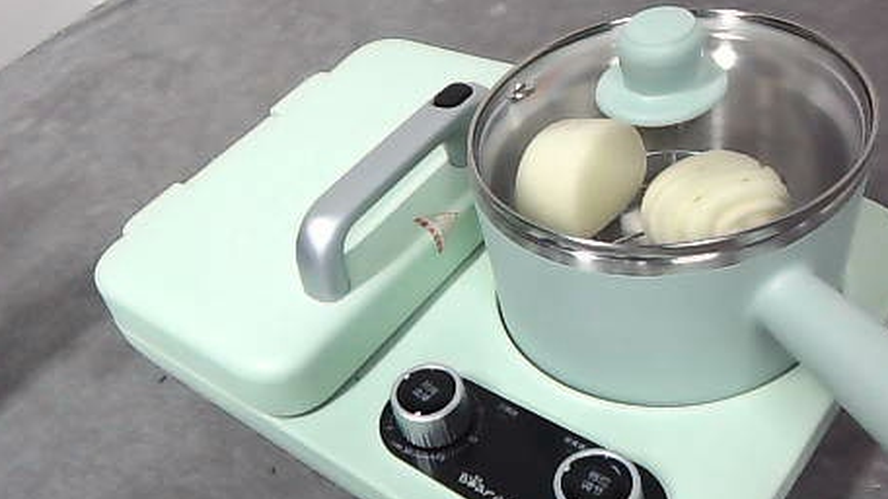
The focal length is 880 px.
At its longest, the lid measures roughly 15.5 cm.
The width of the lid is 10.2 cm.
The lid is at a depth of 33.5 cm.
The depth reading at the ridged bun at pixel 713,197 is 35.5 cm.
